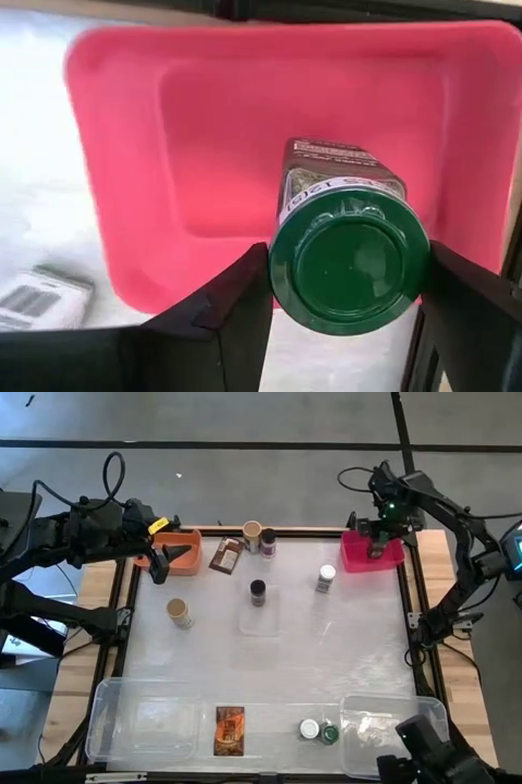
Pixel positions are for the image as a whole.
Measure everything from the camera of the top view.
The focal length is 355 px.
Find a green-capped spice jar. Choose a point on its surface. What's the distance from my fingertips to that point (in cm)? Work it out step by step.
Where the fingertips would meet: pixel (350, 256), depth: about 10.9 cm
Green-capped spice jar: pixel (349, 256), depth: about 9.4 cm
Forward = object depth - fingertip depth = 9.4 - 10.9 = -1.5 cm
Right of the fingertips: about -0.2 cm
Down from the fingertips: about -0.3 cm
Straight-line distance = sqrt(forward^2 + right^2 + down^2) = sqrt((-1.5)^2 + (-0.2)^2 + (-0.3)^2) = 1.5 cm
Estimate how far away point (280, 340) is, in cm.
26.6
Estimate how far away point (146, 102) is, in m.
0.204
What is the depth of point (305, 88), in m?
0.205
